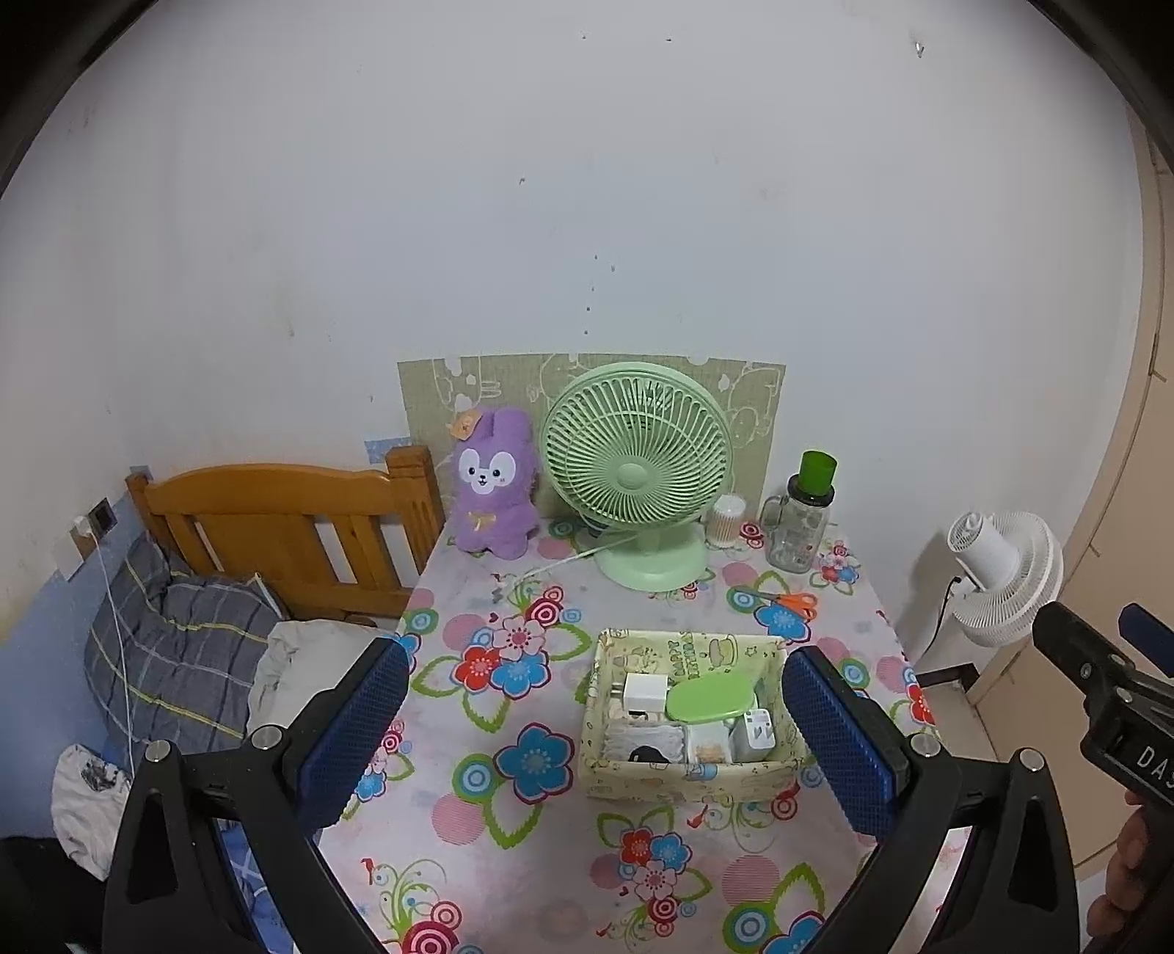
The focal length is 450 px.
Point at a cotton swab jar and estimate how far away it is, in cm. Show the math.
Pixel: (727, 519)
Opposite edges: (717, 548), (730, 494)
Size in pixels = sqrt((730 - 717)**2 + (548 - 494)**2) = 56 px
Real size ~ 8.9 cm
Distance from the camera = focal length * real size / size in pixels = 450 * 8.9 / 56 = 71.5 cm
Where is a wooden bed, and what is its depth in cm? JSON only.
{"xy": [294, 528], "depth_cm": 77.9}
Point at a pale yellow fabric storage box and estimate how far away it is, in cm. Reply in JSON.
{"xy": [683, 780], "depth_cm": 32.6}
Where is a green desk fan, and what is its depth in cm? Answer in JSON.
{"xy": [637, 470], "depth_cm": 47.4}
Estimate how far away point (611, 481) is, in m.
0.493
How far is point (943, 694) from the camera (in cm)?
112.7
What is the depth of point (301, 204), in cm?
46.0
